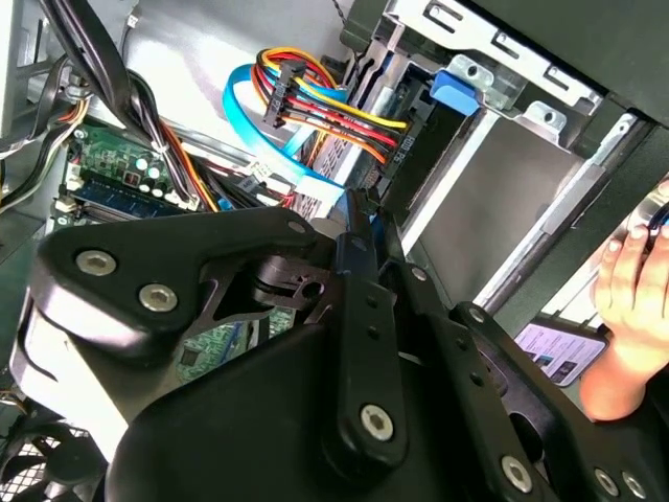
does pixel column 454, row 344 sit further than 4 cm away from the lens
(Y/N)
Y
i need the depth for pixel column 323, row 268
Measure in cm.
About 11.9 cm
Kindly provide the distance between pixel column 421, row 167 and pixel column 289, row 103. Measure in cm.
About 5.8 cm
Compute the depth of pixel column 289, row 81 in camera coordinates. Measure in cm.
About 14.5 cm
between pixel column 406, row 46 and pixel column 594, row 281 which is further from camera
Pixel column 594, row 281
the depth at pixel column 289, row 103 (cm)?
About 15.0 cm
